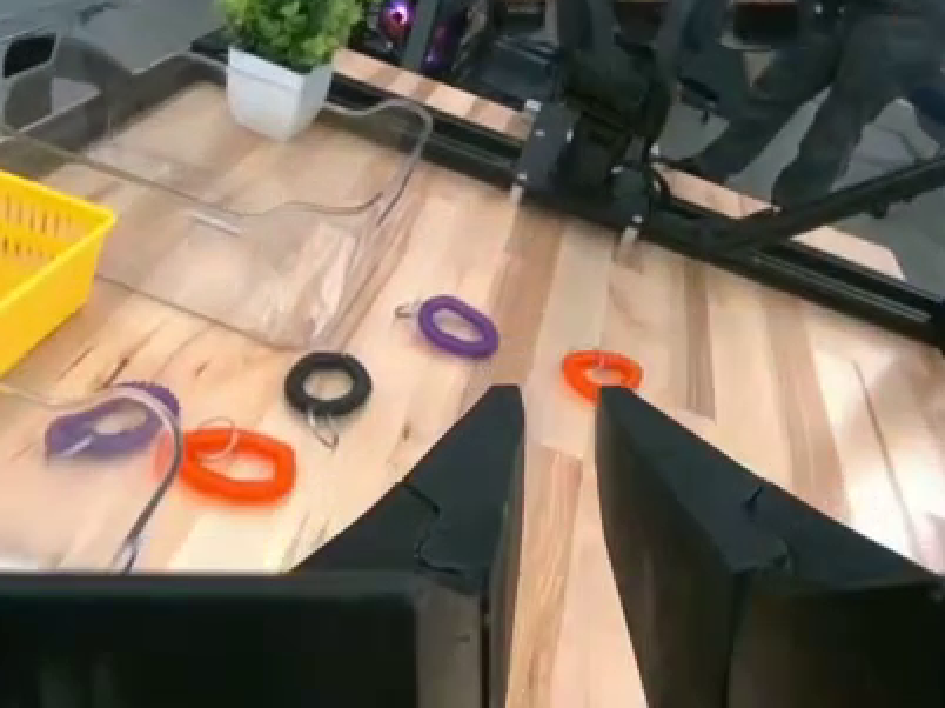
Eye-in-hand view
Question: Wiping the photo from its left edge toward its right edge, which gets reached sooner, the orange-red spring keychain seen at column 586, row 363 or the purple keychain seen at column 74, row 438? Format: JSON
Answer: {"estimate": "the purple keychain"}

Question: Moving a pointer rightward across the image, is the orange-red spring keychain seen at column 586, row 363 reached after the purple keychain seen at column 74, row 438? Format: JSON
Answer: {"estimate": "yes"}

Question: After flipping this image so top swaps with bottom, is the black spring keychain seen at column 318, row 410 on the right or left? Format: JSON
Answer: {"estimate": "left"}

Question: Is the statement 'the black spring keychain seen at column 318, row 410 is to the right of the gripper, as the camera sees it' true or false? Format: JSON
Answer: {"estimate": "false"}

